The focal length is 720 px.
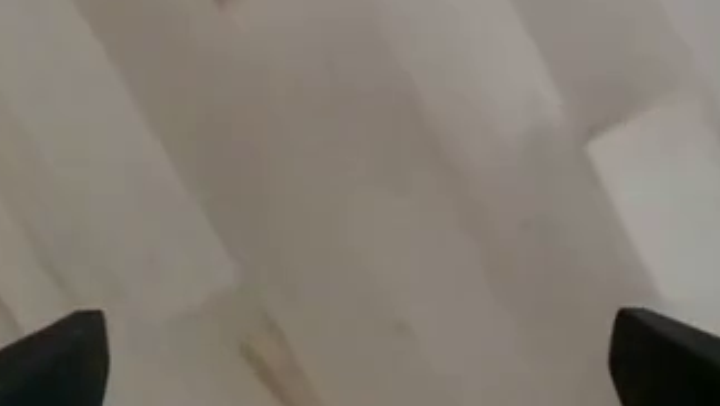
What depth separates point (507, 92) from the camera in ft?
0.92

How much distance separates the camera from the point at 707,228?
29.2 cm

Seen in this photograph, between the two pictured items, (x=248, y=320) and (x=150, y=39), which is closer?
(x=150, y=39)

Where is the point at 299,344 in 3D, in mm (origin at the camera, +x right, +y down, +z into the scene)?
(-26, 59, 298)

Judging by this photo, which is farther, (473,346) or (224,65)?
(473,346)

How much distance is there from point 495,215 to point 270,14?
11.6cm

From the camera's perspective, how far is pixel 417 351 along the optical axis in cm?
29.9

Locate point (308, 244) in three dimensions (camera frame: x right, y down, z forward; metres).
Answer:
(-0.021, 0.017, 0.289)

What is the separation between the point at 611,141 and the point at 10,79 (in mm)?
234

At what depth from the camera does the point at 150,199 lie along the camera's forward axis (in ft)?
0.93

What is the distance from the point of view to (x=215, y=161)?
0.28m

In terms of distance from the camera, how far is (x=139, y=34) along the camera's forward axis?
0.27 meters

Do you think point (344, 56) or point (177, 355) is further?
point (177, 355)

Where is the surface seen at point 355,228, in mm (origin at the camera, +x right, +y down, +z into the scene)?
(-3, 10, 289)

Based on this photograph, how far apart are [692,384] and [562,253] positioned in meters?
0.20

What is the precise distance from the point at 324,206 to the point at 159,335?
0.09m

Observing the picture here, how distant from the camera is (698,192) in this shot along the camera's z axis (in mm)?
289

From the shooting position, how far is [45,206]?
0.28m

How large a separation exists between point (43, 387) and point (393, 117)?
213mm

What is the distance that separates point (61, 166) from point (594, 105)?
0.684ft

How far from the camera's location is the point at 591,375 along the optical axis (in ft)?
0.99
